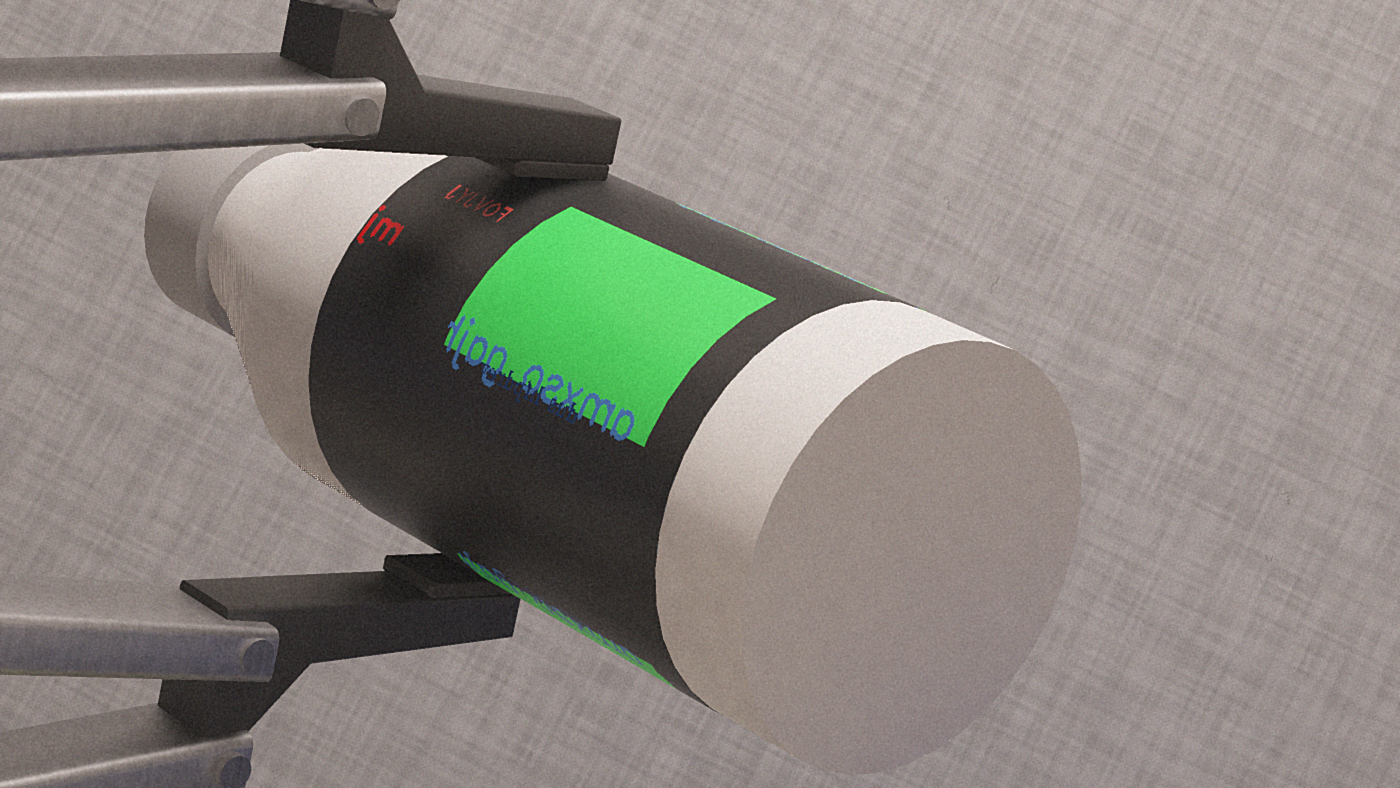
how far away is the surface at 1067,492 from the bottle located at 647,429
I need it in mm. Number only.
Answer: 52
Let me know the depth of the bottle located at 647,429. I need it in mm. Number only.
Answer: 412
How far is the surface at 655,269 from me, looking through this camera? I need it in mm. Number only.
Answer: 428
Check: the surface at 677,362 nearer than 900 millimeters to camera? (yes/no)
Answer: Yes.
